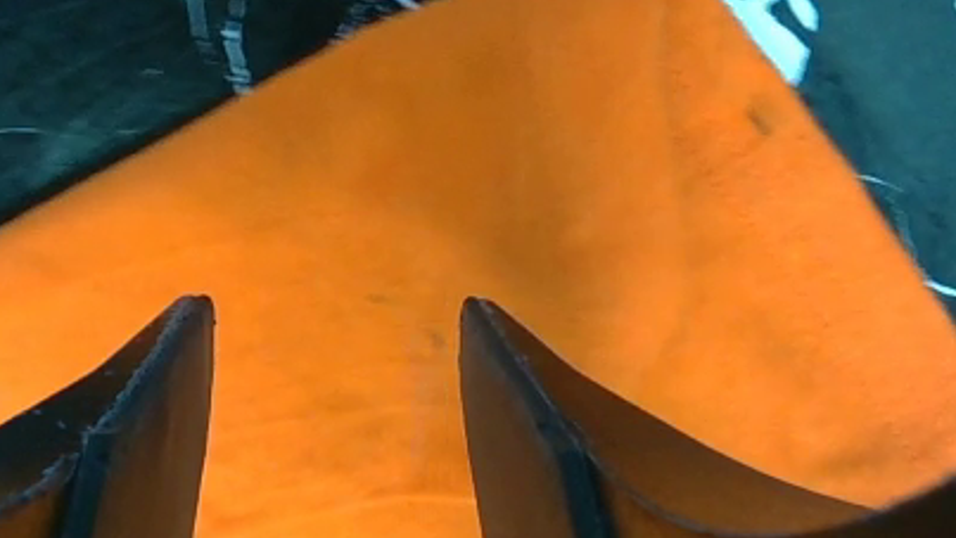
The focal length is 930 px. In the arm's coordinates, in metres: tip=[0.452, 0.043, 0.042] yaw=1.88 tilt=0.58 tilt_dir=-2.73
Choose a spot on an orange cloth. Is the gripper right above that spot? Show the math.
Orange cloth: at (568, 143)
Where the gripper would land: (343, 269)
Gap right in the image ~ 0.039 m
Gap up in the image ~ 0.026 m
Image right, in the arm's axes = (cos(yaw), sin(yaw)) = (cos(1.88), sin(1.88)) = (-0.304, 0.953)
Image up, in the arm's axes = (-sin(yaw), cos(yaw)) = (-0.953, -0.304)
Move = gap right * image right + gap up * image up = 0.039 * (-0.304, 0.953) + 0.026 * (-0.953, -0.304) = (-0.037, 0.029) m
Target = tip + move = (0.452, 0.043) + (-0.037, 0.029) = (0.415, 0.072) m
Distance to move = sqrt((-0.037)**2 + 0.029**2) = 0.047 m
Lined up (within 0.02 m)? 0.047 >= 0.02, so no
